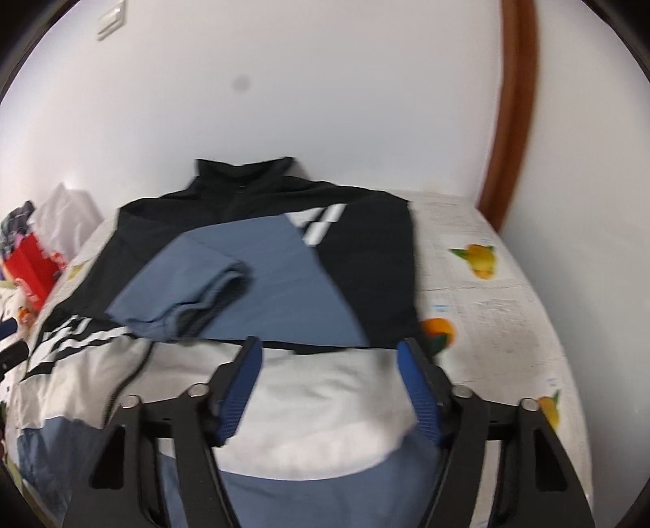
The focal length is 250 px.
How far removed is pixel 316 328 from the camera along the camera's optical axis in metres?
0.23

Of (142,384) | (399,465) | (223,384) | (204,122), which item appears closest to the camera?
(223,384)

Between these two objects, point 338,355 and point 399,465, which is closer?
point 399,465

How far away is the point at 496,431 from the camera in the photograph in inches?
2.21

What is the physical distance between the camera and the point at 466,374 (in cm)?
20.9

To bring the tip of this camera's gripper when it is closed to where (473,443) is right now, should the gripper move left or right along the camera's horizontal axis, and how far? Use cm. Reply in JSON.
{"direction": "right", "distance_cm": 3.7}

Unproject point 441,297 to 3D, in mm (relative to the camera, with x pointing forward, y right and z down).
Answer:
(280, 137, 25)

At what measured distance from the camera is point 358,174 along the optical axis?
46.5cm

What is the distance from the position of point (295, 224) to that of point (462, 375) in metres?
0.28

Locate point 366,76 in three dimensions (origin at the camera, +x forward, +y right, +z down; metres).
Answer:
(0.320, 0.065, -0.339)

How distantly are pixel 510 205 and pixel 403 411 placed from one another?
18.15 inches

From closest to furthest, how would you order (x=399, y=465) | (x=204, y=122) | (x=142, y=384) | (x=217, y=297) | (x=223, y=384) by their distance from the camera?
(x=223, y=384)
(x=399, y=465)
(x=142, y=384)
(x=217, y=297)
(x=204, y=122)

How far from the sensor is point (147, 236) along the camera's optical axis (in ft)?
1.15

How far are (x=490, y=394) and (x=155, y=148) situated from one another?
680 mm

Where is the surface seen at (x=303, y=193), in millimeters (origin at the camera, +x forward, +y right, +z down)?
(409, -41, -141)

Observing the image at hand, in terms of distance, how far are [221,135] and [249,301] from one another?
0.35 m

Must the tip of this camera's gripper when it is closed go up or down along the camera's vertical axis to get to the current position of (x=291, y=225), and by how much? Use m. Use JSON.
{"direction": "up", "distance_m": 0.109}

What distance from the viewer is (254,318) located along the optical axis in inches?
9.54

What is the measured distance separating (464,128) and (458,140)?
29 mm

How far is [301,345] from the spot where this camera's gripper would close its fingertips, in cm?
9.6

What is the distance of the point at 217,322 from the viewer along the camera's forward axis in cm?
24.0

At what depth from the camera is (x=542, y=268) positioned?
0.32 m

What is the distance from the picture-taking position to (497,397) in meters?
0.18

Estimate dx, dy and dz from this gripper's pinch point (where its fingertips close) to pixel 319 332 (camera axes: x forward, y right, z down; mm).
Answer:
(94, -9, 14)

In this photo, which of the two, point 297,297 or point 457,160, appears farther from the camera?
point 457,160

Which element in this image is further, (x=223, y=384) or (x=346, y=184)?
(x=346, y=184)

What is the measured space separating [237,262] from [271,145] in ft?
0.90
